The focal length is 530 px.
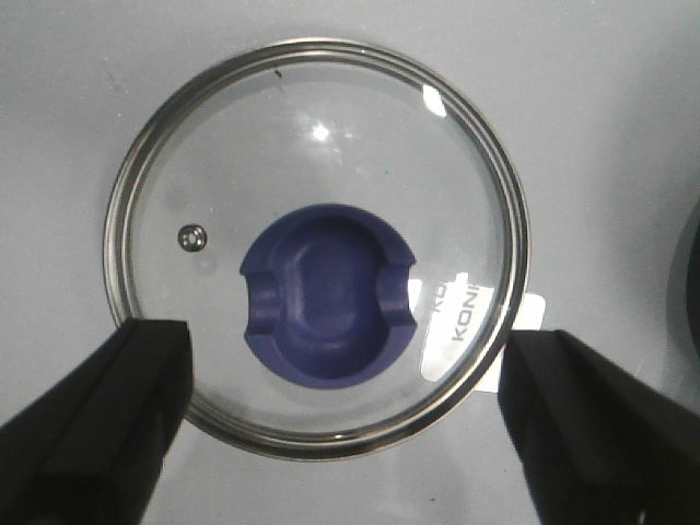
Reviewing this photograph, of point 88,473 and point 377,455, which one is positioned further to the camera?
point 377,455

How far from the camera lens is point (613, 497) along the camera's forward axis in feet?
0.24

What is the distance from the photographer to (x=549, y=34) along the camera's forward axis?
225 millimetres

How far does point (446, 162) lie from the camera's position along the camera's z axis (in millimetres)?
229

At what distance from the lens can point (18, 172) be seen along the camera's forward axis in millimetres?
213

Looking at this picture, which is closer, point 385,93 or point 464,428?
point 385,93

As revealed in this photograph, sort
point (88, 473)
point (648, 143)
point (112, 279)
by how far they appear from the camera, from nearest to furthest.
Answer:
point (88, 473), point (112, 279), point (648, 143)

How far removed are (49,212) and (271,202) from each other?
8.8 centimetres

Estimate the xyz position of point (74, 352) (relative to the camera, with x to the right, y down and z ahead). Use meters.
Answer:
(-0.115, 0.048, 0.226)

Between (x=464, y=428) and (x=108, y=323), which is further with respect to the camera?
(x=464, y=428)

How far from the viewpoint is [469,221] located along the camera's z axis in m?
0.23

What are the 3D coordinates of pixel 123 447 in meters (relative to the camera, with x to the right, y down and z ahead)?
(-0.031, 0.029, 0.074)

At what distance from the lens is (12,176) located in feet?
0.70

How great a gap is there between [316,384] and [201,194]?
0.09 meters

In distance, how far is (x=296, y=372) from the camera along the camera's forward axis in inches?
6.96

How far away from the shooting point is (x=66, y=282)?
0.22 metres

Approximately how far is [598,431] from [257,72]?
0.18m

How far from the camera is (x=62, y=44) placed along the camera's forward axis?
20.7cm

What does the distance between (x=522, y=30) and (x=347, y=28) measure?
2.87 inches

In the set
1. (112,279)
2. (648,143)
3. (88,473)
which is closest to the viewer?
(88,473)

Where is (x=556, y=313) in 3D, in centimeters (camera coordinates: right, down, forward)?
(9.4, 3.4, 24.6)

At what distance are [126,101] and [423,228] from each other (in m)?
0.13
